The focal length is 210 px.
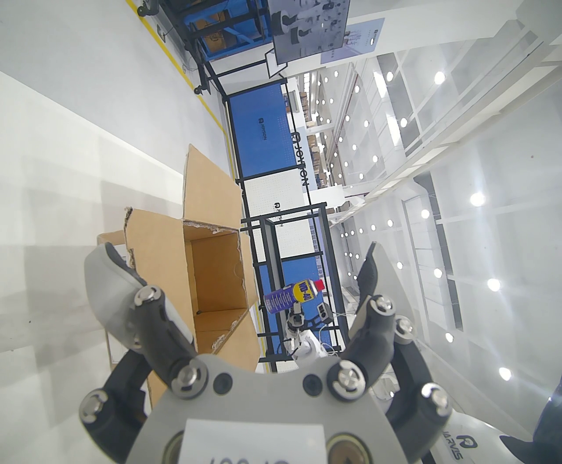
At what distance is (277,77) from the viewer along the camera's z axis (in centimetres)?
336.8

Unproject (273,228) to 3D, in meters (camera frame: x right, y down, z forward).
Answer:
(0.032, -0.048, 1.439)

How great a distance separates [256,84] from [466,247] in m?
4.750

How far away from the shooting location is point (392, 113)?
14.108 feet

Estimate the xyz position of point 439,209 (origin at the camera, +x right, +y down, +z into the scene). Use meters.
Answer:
(3.444, -0.533, 4.091)

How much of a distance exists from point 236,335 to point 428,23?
14.176 feet

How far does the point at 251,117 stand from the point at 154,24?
6.229ft

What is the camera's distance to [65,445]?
0.731 feet

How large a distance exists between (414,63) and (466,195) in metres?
2.629

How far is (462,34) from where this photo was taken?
2654mm

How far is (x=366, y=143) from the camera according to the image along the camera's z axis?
5.156 m

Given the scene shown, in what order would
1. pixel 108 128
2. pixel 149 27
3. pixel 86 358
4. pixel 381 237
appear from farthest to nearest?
pixel 381 237, pixel 149 27, pixel 108 128, pixel 86 358

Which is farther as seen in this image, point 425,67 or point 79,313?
point 425,67

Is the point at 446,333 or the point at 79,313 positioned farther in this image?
the point at 446,333

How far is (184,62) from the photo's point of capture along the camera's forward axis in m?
2.304

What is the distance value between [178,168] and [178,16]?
158.2 centimetres

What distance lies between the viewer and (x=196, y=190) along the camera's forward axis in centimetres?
35.4

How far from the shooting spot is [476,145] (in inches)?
131.88

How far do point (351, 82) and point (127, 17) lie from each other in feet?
15.078

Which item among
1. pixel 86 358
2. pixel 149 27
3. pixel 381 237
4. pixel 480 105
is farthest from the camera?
pixel 381 237

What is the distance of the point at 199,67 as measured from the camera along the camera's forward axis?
2.436m

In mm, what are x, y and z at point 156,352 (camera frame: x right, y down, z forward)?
(-37, 38, 68)

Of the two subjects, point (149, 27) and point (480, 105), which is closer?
point (149, 27)
